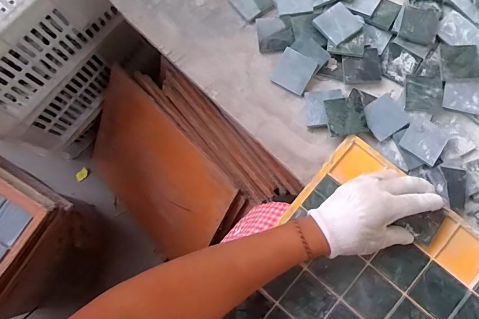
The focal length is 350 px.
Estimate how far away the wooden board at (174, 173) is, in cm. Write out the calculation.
Endpoints: (115, 65), (202, 248)
Real size ≈ 42.4 cm
Apparent size = √((202 - 115)² + (248 - 65)²) = 203 px
Distance from the camera = focal length × real size / apparent size = 350 × 42.4 / 203 = 73.1 cm
